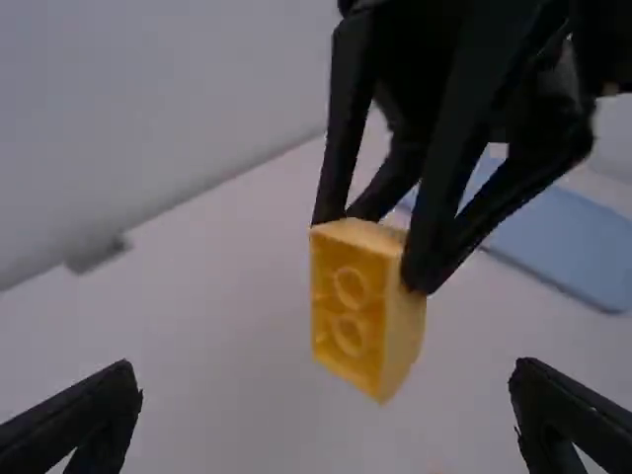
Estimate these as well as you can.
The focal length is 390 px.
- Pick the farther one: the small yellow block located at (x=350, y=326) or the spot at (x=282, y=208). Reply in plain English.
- The spot at (x=282, y=208) is farther.
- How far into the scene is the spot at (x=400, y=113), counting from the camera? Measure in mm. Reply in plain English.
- Close to 145 mm.
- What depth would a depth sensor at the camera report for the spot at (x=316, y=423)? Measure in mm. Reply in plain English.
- I'd say 328 mm.
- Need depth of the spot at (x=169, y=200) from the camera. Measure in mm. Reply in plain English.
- 534 mm or so.
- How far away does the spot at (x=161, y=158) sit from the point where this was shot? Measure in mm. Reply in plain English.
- I'd estimate 492 mm.
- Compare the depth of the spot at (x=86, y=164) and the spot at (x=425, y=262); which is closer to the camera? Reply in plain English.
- I'd say the spot at (x=425, y=262).
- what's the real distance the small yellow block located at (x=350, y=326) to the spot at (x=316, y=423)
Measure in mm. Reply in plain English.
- About 252 mm apart.
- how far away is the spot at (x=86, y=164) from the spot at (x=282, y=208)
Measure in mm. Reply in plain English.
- Roughly 245 mm in a straight line.
